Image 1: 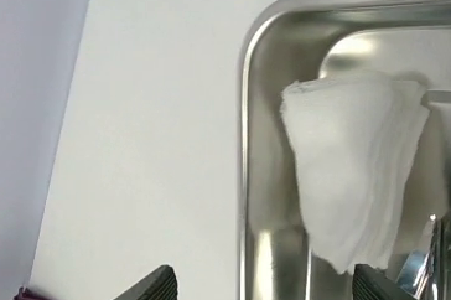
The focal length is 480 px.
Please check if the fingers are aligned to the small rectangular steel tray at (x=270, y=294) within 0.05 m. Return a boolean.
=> false
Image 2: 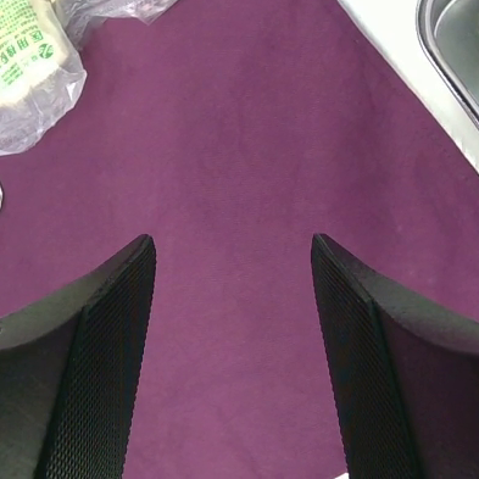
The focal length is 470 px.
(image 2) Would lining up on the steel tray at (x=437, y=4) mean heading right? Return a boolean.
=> true
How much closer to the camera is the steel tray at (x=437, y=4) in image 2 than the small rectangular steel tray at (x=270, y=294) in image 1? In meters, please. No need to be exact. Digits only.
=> 0.04
